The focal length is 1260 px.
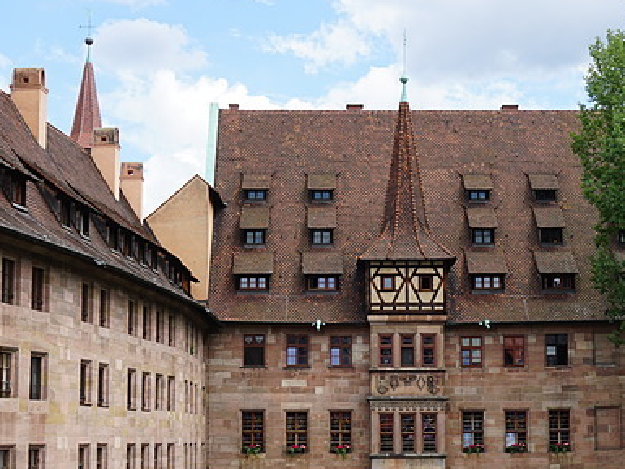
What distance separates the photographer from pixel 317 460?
4347 cm

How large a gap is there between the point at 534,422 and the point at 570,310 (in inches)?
164

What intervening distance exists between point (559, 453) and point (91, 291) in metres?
20.0

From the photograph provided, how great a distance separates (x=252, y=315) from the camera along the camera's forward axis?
44.4 meters

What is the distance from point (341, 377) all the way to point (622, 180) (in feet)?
38.8

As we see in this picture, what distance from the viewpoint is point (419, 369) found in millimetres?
43044

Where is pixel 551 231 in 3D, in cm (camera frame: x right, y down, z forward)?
(890, -12, 4645)

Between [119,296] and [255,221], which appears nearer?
[119,296]

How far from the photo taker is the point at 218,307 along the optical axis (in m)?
44.8

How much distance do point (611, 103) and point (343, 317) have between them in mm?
11905

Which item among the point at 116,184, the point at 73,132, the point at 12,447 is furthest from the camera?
the point at 73,132

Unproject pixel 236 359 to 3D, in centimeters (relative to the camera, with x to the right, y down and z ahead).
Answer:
(-267, 440, 4445)

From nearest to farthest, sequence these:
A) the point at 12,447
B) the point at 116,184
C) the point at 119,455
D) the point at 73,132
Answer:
1. the point at 12,447
2. the point at 119,455
3. the point at 116,184
4. the point at 73,132

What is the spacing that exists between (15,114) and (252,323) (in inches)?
511

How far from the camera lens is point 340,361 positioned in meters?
44.3

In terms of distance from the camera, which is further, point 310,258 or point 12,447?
point 310,258

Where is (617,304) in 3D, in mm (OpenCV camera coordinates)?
(10109, 2310, 41089)

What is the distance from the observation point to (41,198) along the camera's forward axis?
29466 mm

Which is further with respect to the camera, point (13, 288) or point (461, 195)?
point (461, 195)

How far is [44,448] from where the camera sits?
90.5ft

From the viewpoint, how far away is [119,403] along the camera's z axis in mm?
32278

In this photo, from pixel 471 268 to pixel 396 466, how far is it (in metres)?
7.82

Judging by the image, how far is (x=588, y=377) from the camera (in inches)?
1725
